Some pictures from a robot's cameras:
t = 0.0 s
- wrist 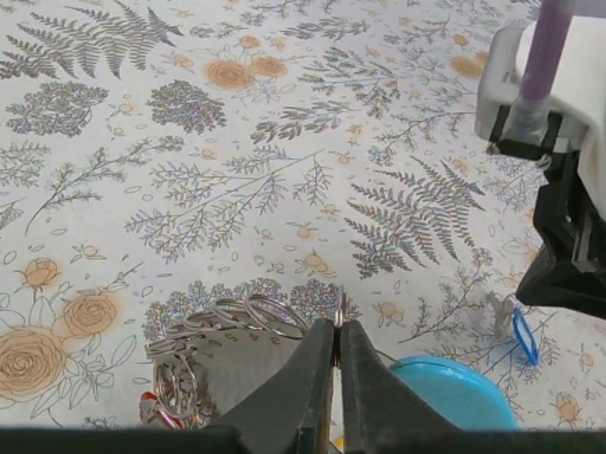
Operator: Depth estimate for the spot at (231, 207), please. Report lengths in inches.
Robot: 15.0
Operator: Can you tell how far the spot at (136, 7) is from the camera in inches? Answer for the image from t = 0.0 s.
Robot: 20.0
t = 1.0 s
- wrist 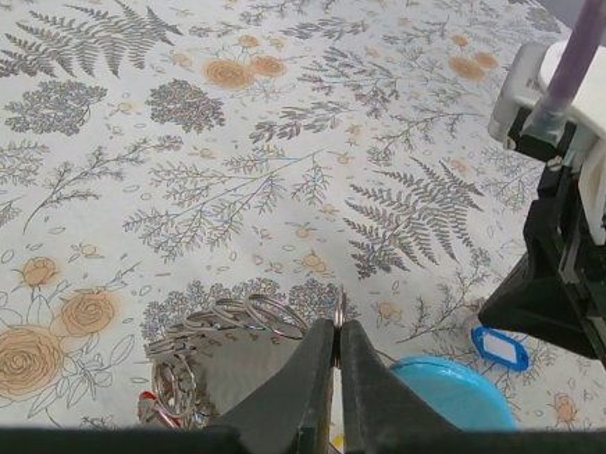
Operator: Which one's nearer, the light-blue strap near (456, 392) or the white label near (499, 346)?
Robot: light-blue strap
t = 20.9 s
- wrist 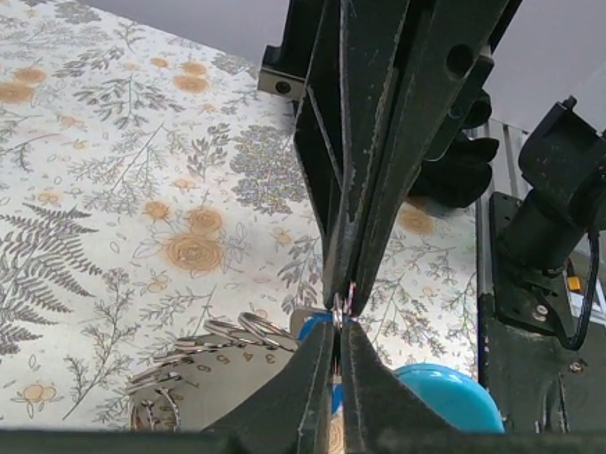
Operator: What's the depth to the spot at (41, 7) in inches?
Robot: 27.4
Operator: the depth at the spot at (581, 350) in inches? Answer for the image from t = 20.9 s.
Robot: 16.8
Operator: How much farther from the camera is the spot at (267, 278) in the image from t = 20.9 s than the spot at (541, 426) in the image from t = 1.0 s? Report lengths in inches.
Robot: 4.0
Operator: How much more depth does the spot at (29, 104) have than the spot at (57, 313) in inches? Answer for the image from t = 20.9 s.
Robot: 6.9
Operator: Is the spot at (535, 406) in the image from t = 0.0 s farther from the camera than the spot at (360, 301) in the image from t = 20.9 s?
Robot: Yes.
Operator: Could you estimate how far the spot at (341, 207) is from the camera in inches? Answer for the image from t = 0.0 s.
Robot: 15.9
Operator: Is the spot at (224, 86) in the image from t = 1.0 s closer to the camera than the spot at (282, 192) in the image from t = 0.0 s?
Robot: No.
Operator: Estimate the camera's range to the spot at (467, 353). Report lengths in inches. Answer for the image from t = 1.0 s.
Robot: 13.6
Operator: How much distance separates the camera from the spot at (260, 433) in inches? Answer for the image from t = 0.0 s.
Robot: 2.9
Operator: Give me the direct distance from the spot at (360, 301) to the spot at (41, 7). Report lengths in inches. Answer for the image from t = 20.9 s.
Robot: 27.2
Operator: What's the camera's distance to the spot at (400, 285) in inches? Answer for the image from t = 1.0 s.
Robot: 14.5
